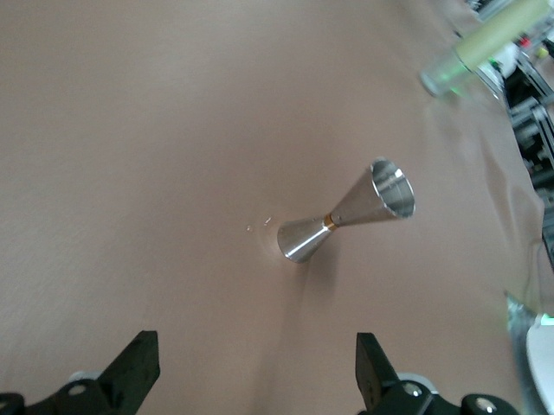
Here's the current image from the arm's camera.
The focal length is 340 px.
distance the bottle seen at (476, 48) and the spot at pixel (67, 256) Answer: 0.753 m.
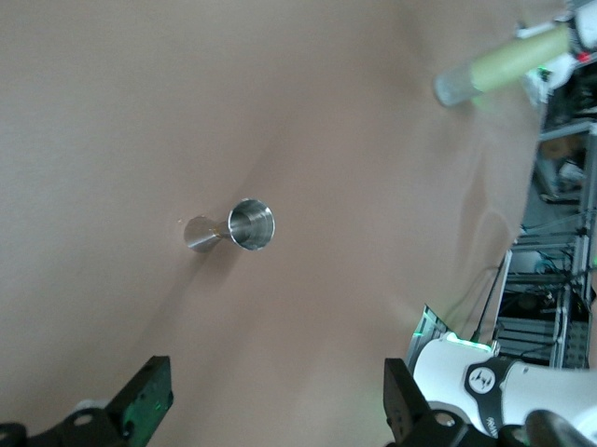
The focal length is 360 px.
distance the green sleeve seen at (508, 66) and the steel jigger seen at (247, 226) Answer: 0.597 m.
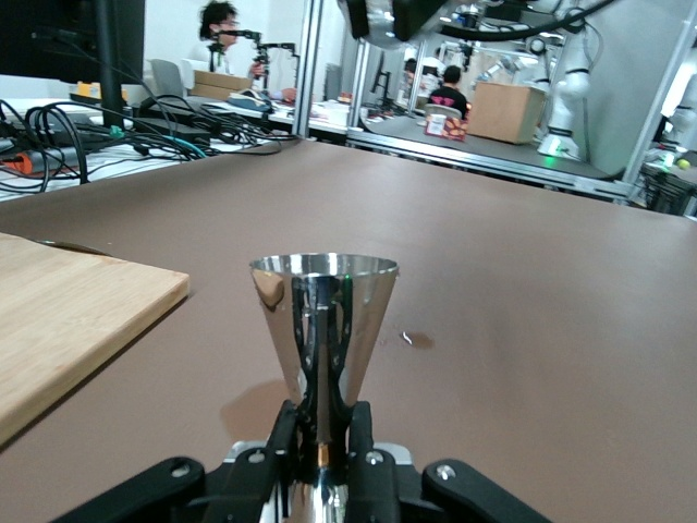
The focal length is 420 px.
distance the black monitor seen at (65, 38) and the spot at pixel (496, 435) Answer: 1.014 m.
